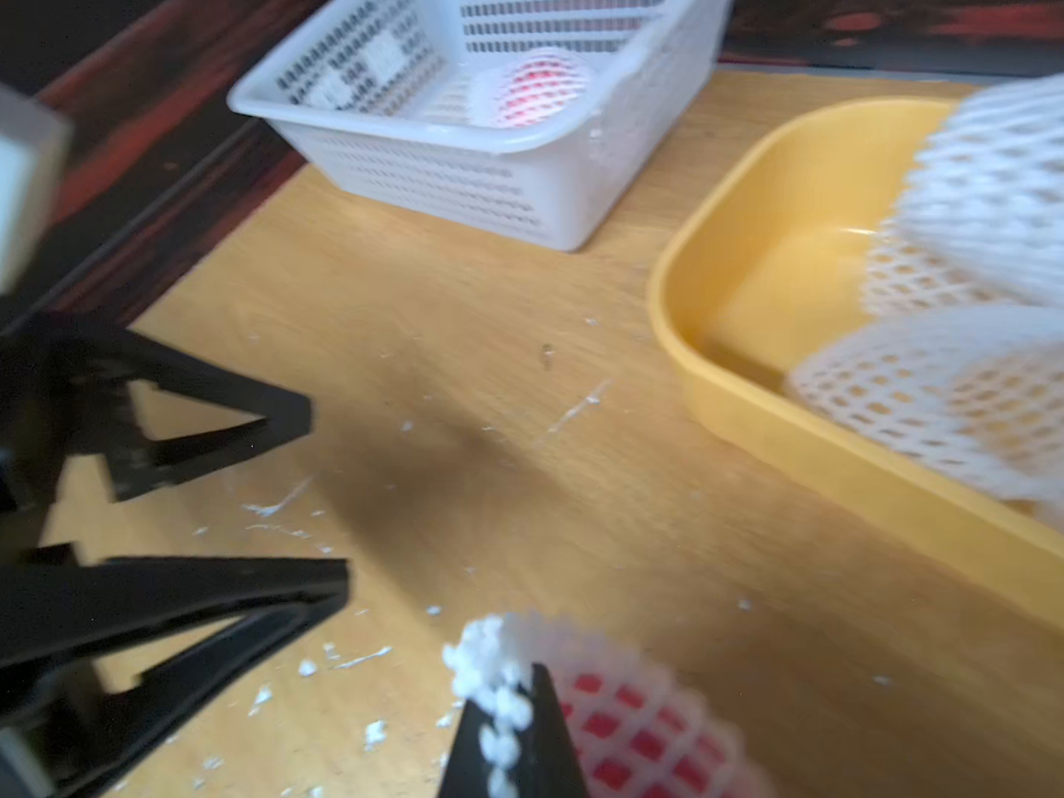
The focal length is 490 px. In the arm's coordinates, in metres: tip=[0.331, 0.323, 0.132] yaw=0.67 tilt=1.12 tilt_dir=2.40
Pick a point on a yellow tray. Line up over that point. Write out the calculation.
Yellow tray: at (755, 279)
Spot straight below the gripper: (499, 694)
Error right in the image ≈ 0.109 m
Error up in the image ≈ 0.202 m
Image right, in the arm's axes = (cos(yaw), sin(yaw)) = (cos(0.67), sin(0.67)) = (0.784, 0.621)
Image up, in the arm's axes = (-sin(yaw), cos(yaw)) = (-0.621, 0.784)
Move = error right * image right + error up * image up = 0.109 * (0.784, 0.621) + 0.202 * (-0.621, 0.784) = (-0.040, 0.226) m
New position = tip + move = (0.331, 0.323) + (-0.040, 0.226) = (0.291, 0.549) m
Distance to move = sqrt((-0.040)^2 + 0.226^2) = 0.230 m
Lined up to begin with (within 0.02 m)? 0.230 >= 0.02, so no
